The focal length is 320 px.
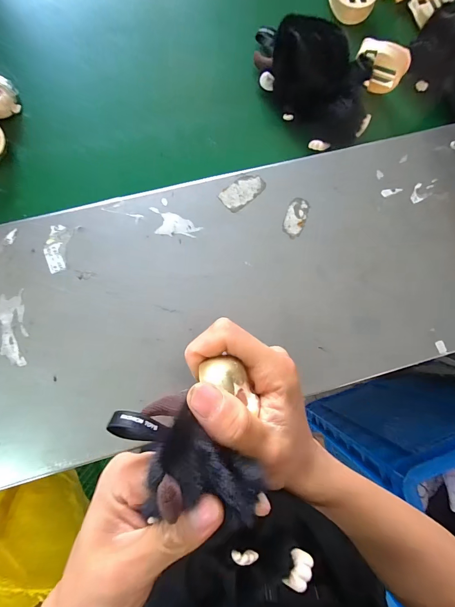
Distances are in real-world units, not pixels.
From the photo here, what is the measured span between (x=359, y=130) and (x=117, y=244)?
0.292 meters

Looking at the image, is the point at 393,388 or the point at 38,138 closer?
the point at 38,138

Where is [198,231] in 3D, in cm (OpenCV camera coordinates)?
(-2.9, -7.3, 32.3)

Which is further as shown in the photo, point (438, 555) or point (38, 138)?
point (38, 138)

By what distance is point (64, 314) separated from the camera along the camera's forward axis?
308mm

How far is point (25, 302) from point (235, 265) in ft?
0.669

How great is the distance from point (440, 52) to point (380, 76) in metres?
0.087

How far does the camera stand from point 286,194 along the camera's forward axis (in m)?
0.334

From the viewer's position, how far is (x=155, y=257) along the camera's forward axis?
12.50 inches

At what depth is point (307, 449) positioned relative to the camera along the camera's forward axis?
0.722 ft

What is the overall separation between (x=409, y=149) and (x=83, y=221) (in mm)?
353

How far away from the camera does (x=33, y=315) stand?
0.303 m

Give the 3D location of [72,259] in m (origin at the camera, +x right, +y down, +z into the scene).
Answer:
(-0.152, -0.043, 0.312)

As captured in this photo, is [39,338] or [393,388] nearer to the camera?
[39,338]

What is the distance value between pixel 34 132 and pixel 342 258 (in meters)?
0.363

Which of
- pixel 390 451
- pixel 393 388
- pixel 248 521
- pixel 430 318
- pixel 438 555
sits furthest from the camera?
pixel 393 388

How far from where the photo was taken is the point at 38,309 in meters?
0.304

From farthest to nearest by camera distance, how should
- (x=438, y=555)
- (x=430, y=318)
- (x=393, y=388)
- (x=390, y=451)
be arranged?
(x=393, y=388)
(x=390, y=451)
(x=430, y=318)
(x=438, y=555)

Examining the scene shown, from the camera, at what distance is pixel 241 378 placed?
19.3 centimetres

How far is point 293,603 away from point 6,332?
1.286 feet

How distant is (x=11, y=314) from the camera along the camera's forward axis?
300 mm

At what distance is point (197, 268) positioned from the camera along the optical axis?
1.052 feet

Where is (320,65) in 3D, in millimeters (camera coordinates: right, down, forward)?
(96, -244, 327)
